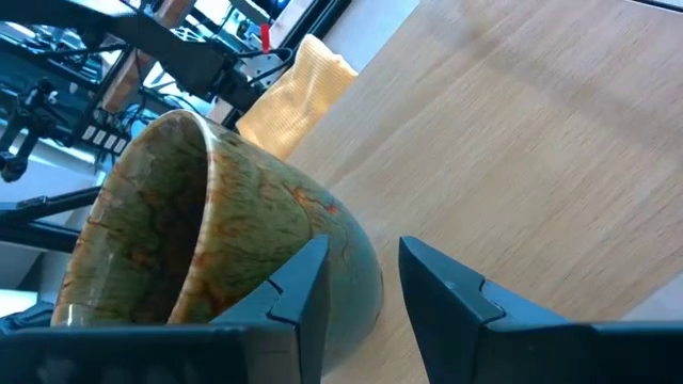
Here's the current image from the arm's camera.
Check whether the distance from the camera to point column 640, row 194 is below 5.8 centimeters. no
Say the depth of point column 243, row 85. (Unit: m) The camera is 0.558 meters from point column 243, row 85.
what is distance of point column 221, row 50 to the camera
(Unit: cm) It's about 51.4 centimeters away.
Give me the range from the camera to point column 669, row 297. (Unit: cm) It's roughly 11.0 centimeters from the lens.
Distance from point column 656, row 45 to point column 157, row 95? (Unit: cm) Around 170.8 centimeters.
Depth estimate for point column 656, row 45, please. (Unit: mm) 135 millimeters, roughly.
